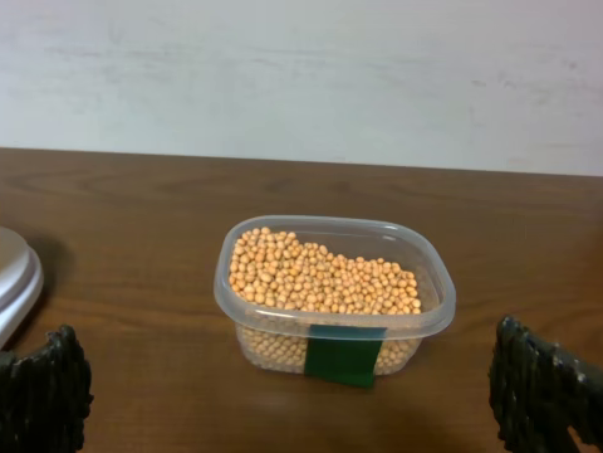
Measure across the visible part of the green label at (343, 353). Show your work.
Actual span ≈ 4.5 cm
Opposite edges: (308, 348), (375, 358)
Apparent span = sqrt((375 - 308)^2 + (358 - 348)^2) = 68 px
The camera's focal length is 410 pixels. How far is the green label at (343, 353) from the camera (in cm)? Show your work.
Distance from the camera = focal length * actual span / apparent span = 410 * 4.5 / 68 = 27.1 cm
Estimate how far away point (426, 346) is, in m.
0.32
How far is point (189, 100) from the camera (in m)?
0.57
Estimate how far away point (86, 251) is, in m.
0.40
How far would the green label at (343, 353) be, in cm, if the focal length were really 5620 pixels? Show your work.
Distance from the camera = focal length * actual span / apparent span = 5620 * 4.5 / 68 = 371.9 cm
